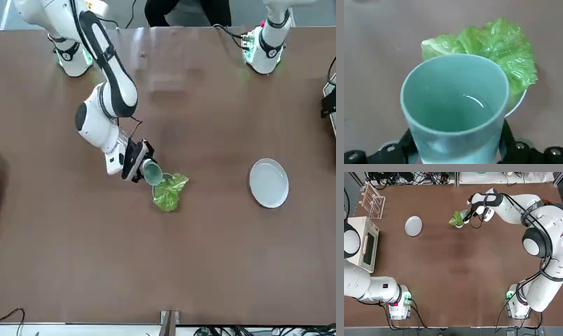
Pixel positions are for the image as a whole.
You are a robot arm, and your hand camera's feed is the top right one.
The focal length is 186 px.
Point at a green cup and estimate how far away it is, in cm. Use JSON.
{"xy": [454, 108], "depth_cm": 16.3}
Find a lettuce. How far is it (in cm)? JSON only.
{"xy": [499, 47], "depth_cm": 24.4}
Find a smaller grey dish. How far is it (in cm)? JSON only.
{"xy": [518, 100], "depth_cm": 22.0}
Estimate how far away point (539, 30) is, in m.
0.295
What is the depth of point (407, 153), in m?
0.115
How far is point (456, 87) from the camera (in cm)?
15.4
